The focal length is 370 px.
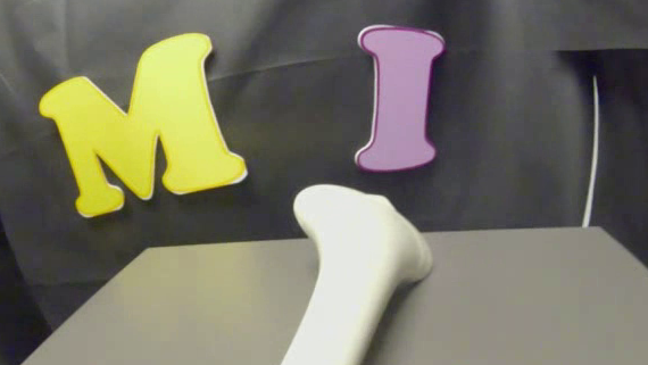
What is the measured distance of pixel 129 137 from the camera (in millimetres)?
579

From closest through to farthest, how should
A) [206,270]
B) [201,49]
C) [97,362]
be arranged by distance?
1. [97,362]
2. [206,270]
3. [201,49]

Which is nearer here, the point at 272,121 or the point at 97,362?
the point at 97,362

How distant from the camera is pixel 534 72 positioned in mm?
518

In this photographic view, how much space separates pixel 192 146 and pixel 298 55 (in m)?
0.241

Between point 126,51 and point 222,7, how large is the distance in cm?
18.7

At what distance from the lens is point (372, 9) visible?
1.732 feet

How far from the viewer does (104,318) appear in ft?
0.851

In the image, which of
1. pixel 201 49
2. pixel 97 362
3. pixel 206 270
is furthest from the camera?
pixel 201 49

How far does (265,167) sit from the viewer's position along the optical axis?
0.595 meters

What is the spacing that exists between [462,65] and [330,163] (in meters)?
0.294

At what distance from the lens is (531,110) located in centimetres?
54.1

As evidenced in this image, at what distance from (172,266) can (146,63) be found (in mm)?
428

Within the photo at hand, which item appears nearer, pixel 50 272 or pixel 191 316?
pixel 191 316

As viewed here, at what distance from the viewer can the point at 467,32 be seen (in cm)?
52.8

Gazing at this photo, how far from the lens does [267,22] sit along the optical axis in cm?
53.6

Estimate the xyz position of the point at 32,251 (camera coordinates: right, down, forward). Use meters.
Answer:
(-0.667, 0.136, 0.630)

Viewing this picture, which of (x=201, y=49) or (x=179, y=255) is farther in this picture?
(x=201, y=49)

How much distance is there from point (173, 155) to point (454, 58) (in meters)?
0.499

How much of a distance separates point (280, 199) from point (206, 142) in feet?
0.542

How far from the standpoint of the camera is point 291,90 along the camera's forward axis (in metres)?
0.564

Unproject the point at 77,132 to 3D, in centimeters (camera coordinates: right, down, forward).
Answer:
(-45.3, -13.9, 57.6)

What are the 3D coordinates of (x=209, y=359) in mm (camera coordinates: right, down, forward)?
(-71, 124, 194)
